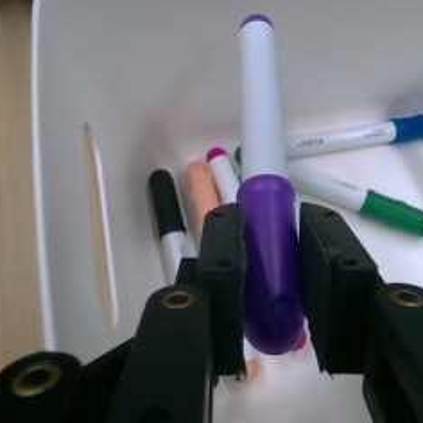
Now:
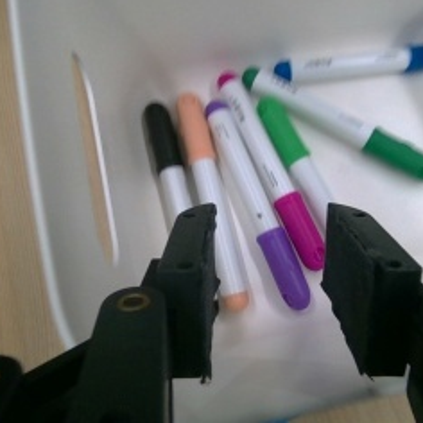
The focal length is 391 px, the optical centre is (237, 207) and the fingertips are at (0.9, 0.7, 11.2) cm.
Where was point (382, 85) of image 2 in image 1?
[374, 154]
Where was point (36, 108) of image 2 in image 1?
[51, 168]
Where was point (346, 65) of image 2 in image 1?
[339, 138]
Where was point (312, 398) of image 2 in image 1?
out of view
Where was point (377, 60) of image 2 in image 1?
[367, 132]
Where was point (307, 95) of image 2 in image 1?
[303, 166]
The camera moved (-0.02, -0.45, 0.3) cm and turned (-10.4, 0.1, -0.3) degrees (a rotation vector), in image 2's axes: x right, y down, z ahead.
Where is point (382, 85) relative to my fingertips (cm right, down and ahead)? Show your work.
In image 1: (374, 154)
Lens distortion: small
Without the rotation = (374, 154) rotated by (10.4, -0.1, 0.3) degrees = (380, 80)
Disparity in y = 80 - 85 = -5 px, too small to triangulate
Estimated depth ≈ 26.5 cm
Right of the camera ≈ 9.9 cm
Down from the camera ≈ -8.4 cm
From the fingertips = (right, down, depth) - fingertips = (9.9, -8.4, 26.5) - (0.9, 0.7, 11.2) = (9.0, -9.1, 15.3) cm
Between the fingers? no
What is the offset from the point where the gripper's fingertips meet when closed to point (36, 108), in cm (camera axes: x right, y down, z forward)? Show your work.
In image 1: (51, 168)
Lens distortion: small
Without the rotation = (51, 168) rotated by (10.4, -0.1, 0.3) degrees = (44, 93)
Disparity in y = 93 - 108 = -15 px
Pixels from centre = 93 - 207 = -114 px
Depth = (focal length × move down - pixels from centre × move ahead) / disparity = (391 × (-0.45) - (-114) × 0.3) / (-15) = (-175.95 - (-34.2)) / (-15) = -141.75 / (-15) = 9.4 cm
Right of the camera = (x - centre x) × depth / focal length = (36 - 237) × 9.4 / 391 = -4.8 cm
Down from the camera = (y - centre y) × depth / focal length = (108 - 207) × 9.4 / 391 = -2.4 cm
From the fingertips = (right, down, depth) - fingertips = (-4.8, -2.4, 9.4) - (0.9, 0.7, 11.2) = (-5.7, -3.1, -1.8) cm
Between the fingers? no
